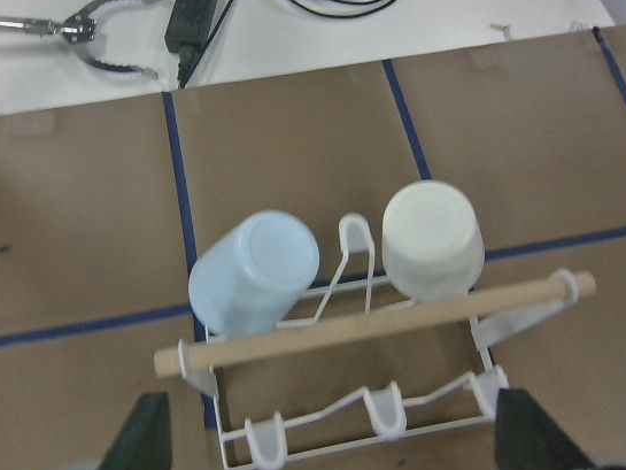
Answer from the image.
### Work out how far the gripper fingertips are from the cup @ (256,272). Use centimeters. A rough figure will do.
16 cm

